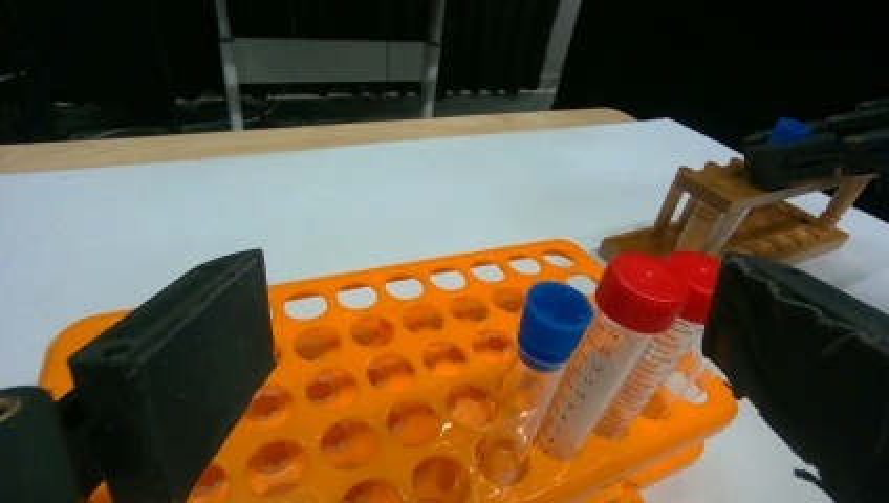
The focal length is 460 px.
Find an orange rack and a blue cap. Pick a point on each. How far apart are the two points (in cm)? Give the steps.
Orange rack: at (367, 413), depth ≈ 15.6 cm
Blue cap: at (556, 315), depth ≈ 11.4 cm
Gap across the image ≈ 6.7 cm
Depth gap = 15.6 - 11.4 = 4.2 cm
Total distance = √(gap across the image² + depth gap²) = √(6.7² + 4.2²) = 7.9 cm
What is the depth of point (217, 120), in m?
1.86
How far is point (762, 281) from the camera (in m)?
0.07
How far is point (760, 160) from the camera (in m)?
0.26
